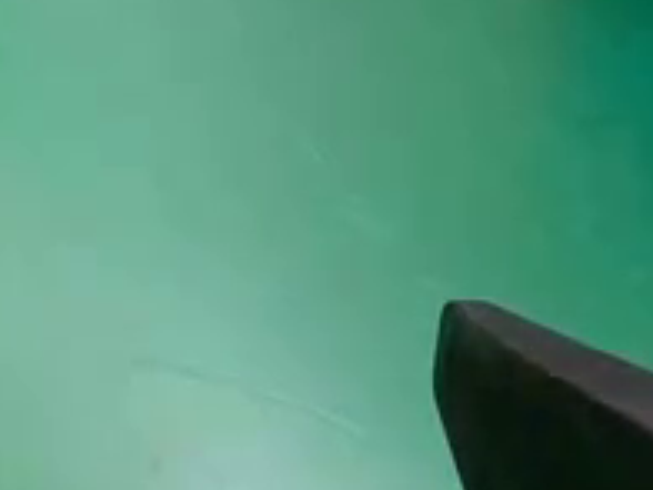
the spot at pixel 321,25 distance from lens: 0.253 metres
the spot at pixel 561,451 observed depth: 0.095 metres
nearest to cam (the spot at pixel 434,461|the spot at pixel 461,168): the spot at pixel 434,461
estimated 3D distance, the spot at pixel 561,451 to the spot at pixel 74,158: 0.152 metres
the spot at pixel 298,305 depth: 0.205 metres
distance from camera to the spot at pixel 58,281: 0.205 metres
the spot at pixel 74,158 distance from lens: 0.225 metres
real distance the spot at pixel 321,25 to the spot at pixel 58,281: 0.090 metres
